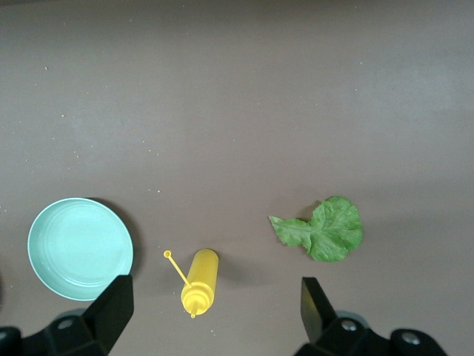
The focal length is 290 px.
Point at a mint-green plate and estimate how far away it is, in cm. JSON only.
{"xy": [79, 242], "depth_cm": 54.8}
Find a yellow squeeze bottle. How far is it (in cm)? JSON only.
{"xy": [198, 291], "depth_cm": 39.9}
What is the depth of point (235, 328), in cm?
56.4
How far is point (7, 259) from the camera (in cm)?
56.4
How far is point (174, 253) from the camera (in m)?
0.549
